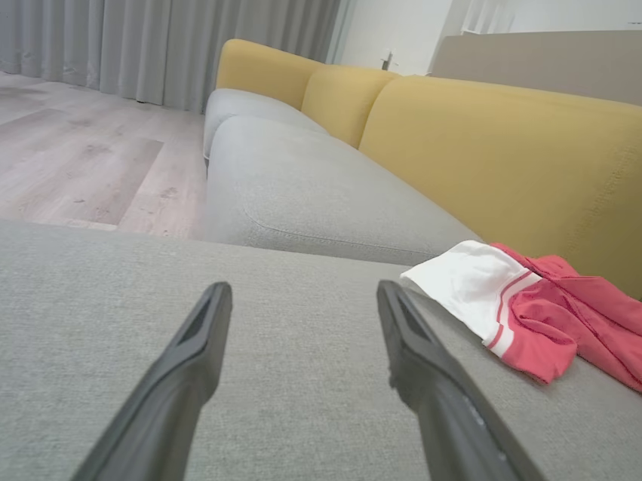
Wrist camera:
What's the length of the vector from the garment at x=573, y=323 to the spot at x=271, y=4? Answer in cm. Approx. 356.1 cm
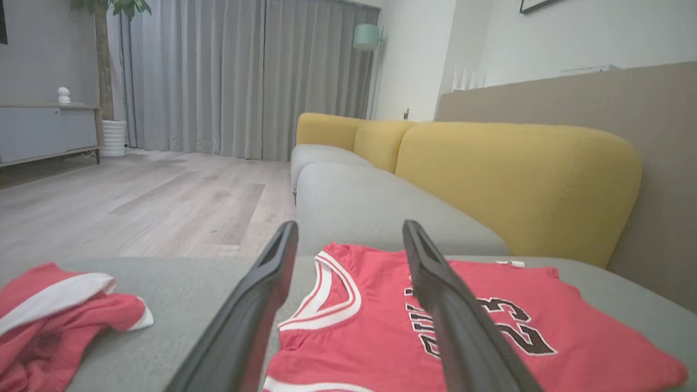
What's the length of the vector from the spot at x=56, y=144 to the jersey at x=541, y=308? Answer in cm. Approx. 278.7 cm
